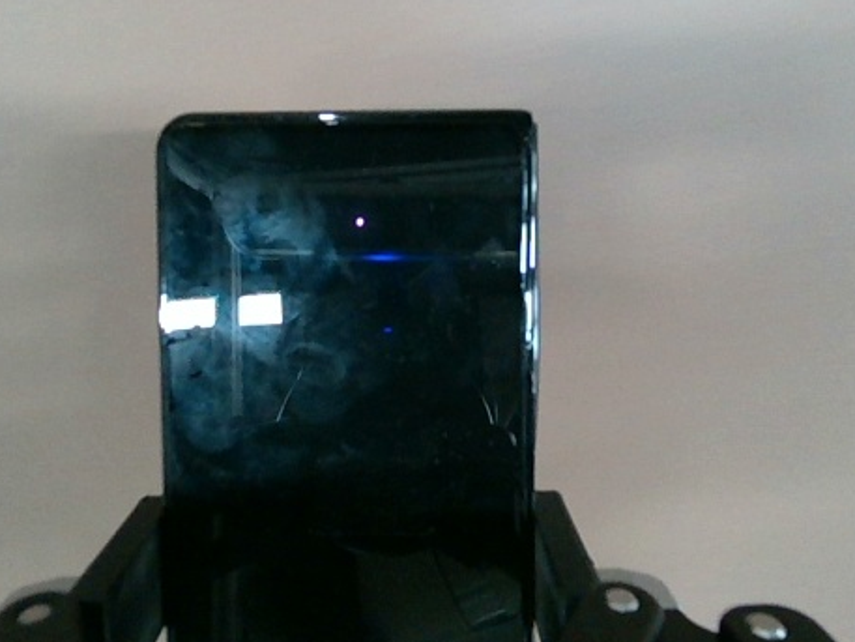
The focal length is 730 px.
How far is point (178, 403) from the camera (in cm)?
13.5
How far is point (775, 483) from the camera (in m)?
0.241
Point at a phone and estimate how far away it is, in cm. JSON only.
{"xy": [348, 292], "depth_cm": 13.5}
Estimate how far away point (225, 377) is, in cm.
13.5
